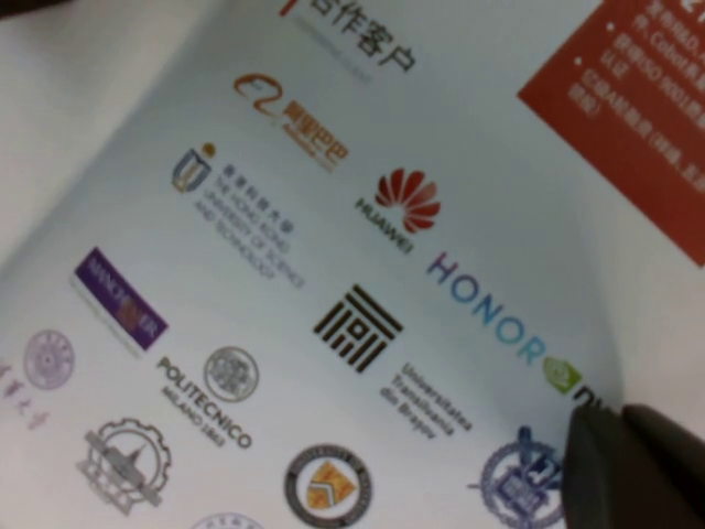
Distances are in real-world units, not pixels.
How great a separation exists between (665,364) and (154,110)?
0.382 ft

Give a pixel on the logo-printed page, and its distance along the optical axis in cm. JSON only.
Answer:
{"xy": [329, 277], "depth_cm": 13.6}

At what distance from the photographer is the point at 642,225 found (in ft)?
0.42

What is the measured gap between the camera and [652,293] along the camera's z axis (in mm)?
129

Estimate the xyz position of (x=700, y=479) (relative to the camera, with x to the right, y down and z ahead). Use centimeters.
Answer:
(4.7, 2.7, 9.1)

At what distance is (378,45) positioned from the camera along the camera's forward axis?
5.38 inches

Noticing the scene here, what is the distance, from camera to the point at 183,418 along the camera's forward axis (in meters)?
0.14

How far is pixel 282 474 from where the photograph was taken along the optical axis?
136mm

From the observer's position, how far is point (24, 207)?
151 millimetres

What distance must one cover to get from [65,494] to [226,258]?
0.06 meters

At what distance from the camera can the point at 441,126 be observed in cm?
13.4

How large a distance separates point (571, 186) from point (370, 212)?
1.55 inches

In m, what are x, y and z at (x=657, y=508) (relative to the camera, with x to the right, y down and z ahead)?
(0.038, 0.029, 0.084)

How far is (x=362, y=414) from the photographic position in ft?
0.44

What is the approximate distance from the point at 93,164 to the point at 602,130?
10.7 cm
